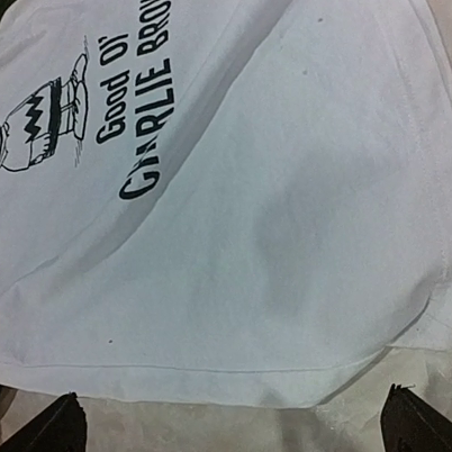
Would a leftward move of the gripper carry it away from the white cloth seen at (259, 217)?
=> Yes
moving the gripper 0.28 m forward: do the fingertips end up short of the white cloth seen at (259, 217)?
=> No
